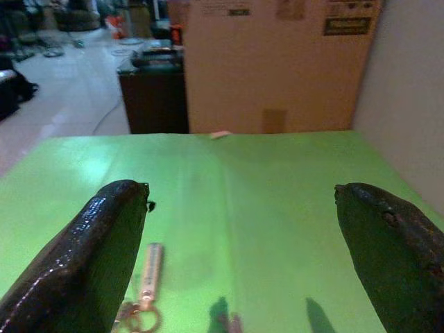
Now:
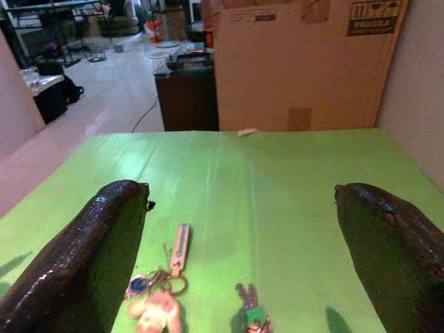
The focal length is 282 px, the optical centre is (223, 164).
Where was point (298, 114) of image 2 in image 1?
[273, 116]
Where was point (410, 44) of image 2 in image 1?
[384, 46]
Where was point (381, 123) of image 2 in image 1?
[356, 125]
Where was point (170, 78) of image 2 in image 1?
[134, 76]
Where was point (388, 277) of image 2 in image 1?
on the gripper
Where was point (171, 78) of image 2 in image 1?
[135, 76]
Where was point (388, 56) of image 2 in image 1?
[362, 57]
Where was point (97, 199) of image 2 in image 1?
on the gripper
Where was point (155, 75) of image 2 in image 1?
[118, 72]
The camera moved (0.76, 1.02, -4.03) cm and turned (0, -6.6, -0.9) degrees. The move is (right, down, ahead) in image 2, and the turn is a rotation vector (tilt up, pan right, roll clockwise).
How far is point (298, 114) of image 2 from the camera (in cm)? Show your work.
Same point in image 1: (273, 116)
Lens distortion: small
Without the rotation = (273, 116) rotated by (0, 6.6, 0.9) degrees = (308, 116)
Parallax in x = 308 - 298 = 10 px
Pixels from centre = 308 - 223 = 85 px
Depth = (focal length * move right - pixels from centre * move ahead) / parallax = (282 * 0.76 - 85 * (-4.03)) / 10 = (214.32 - (-342.55)) / 10 = 556.87 / 10 = 55.7 cm
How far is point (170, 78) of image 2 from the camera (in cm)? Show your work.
Same point in image 1: (134, 76)
Lens distortion: small
Without the rotation = (134, 76) rotated by (0, 6.6, 0.9) degrees = (170, 77)
Parallax in y = 77 - 78 = -1 px, too small to triangulate
Depth ≈ 92.2 cm
